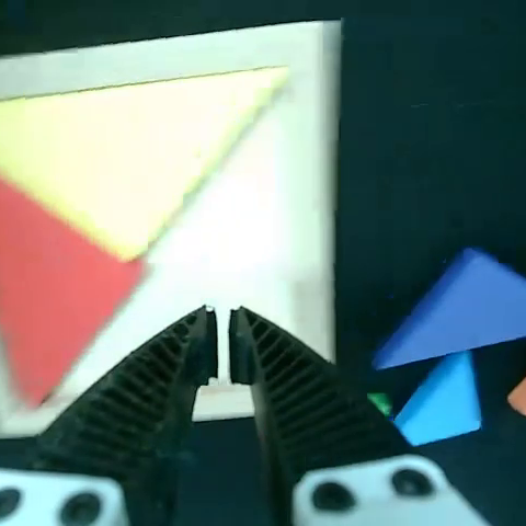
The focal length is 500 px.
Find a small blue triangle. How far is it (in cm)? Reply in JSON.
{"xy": [445, 400], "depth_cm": 17.6}
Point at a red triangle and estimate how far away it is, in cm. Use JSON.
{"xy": [24, 264], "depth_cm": 15.8}
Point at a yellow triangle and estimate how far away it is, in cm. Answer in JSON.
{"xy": [123, 153], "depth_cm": 14.1}
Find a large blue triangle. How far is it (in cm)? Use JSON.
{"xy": [467, 308], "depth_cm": 16.1}
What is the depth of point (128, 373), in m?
0.104
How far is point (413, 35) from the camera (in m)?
0.133
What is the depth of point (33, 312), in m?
0.165
